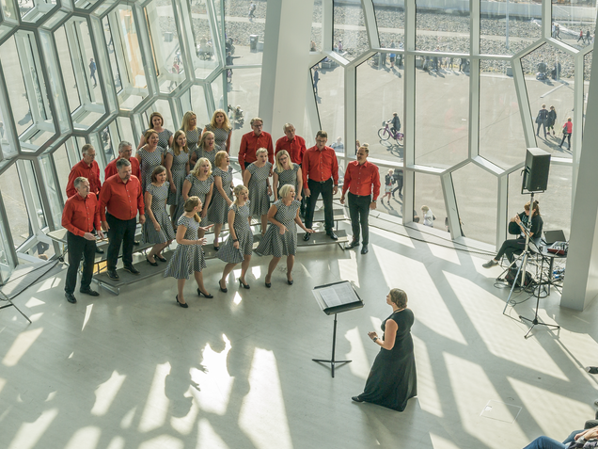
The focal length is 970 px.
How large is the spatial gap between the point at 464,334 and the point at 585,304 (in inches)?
68.4

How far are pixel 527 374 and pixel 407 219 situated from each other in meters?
4.66

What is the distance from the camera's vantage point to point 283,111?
13.7 metres

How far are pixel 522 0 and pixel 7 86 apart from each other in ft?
21.0

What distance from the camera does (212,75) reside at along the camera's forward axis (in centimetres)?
1465

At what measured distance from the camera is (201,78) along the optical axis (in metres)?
14.4

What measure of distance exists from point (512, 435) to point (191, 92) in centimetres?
757

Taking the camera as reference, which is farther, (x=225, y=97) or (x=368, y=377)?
(x=225, y=97)

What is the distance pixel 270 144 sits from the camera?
12.4m

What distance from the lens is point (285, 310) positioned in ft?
35.3

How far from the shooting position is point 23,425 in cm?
796

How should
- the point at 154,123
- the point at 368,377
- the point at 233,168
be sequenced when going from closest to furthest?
the point at 368,377 < the point at 154,123 < the point at 233,168

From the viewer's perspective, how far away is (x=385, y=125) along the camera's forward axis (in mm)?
13996

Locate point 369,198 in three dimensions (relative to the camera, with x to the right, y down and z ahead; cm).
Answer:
(85, -32, 1233)

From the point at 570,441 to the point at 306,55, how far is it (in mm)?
7527

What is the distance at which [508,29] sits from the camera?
1277 centimetres

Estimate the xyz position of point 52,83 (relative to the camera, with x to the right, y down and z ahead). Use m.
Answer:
(-2.95, -1.69, 11.38)

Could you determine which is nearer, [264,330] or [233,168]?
[264,330]

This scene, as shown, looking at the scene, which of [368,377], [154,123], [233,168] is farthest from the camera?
[233,168]

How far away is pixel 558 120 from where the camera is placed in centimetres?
1277

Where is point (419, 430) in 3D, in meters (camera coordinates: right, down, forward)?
(1.00, 1.75, 8.48)

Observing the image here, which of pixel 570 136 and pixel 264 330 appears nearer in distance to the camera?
pixel 264 330

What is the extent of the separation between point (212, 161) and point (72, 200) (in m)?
1.93
